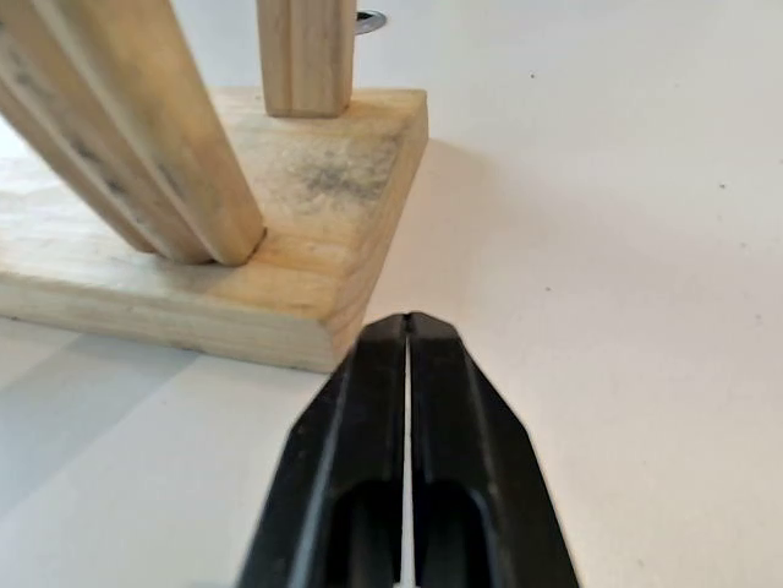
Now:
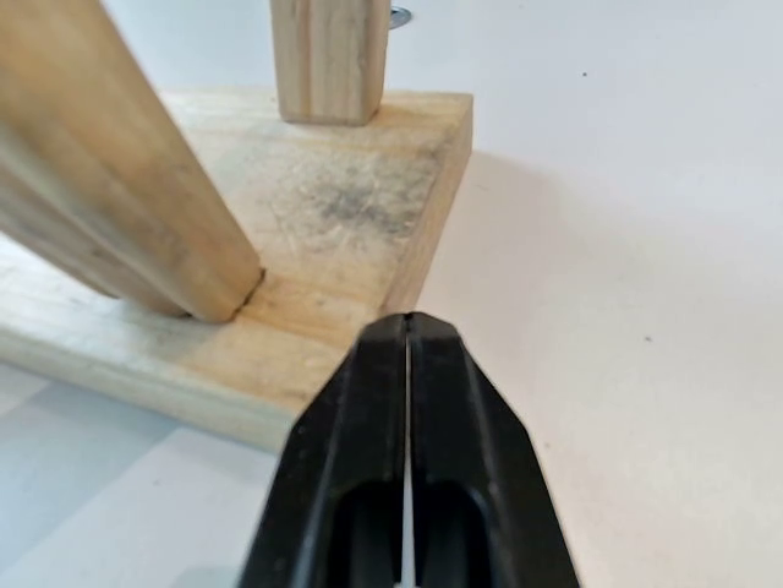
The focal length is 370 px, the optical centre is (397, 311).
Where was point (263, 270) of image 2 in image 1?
moved
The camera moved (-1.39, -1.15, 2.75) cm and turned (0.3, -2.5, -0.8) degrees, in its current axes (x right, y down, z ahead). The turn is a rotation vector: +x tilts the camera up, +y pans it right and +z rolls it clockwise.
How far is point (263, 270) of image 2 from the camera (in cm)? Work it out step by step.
Same point in image 1: it moved, so can't triangulate
Depth by eye ≈ 11.2 cm
